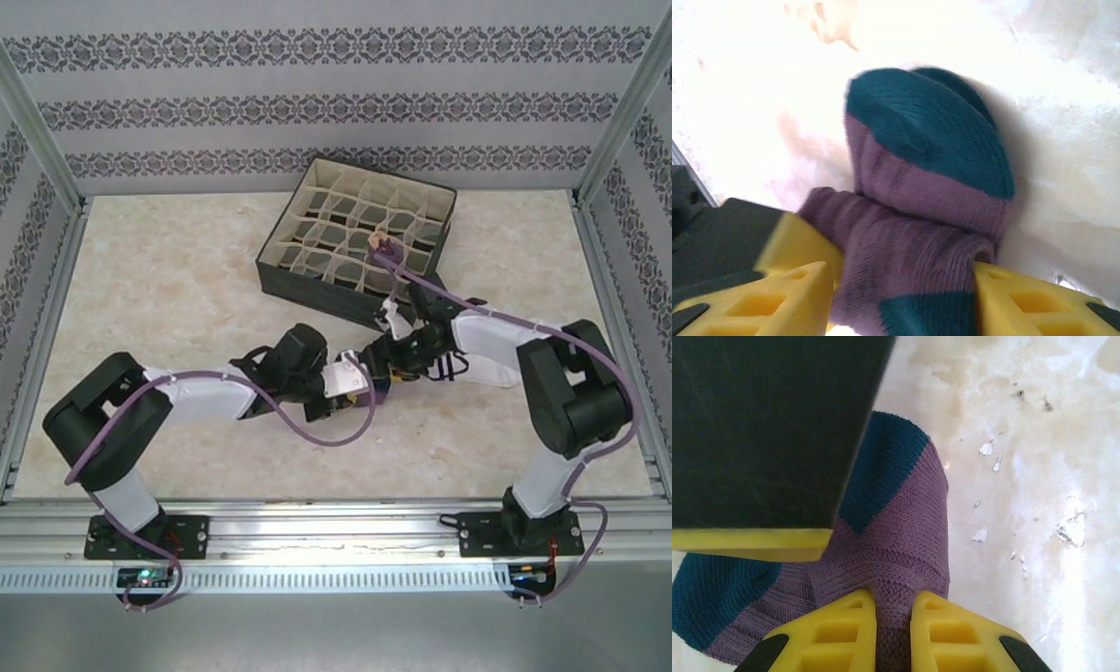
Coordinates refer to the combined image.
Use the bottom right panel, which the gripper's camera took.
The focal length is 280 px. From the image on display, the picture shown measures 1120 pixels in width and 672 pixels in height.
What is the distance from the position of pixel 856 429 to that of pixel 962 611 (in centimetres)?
6.0

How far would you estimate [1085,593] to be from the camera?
120mm

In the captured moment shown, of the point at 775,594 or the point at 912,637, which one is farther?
the point at 775,594

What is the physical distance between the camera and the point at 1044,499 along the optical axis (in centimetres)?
13.5

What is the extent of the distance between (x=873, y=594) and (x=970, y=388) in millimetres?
134

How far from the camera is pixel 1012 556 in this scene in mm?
128

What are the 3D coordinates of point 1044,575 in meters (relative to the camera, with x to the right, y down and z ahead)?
(0.069, 0.031, 0.124)

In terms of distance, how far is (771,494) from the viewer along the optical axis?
4.4cm

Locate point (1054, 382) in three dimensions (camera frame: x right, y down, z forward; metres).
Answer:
(0.093, -0.071, 0.156)

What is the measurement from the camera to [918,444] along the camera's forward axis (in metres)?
0.108

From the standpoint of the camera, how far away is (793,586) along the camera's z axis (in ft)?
0.400

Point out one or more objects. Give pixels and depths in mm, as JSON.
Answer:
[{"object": "sock", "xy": [889, 539], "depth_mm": 96}]

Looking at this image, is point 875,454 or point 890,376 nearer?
point 875,454

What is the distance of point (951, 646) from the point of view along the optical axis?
0.060m

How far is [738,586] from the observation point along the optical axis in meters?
0.119

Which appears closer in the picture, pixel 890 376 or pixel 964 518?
pixel 964 518

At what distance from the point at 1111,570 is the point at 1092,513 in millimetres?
27

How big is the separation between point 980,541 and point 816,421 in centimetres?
11.2
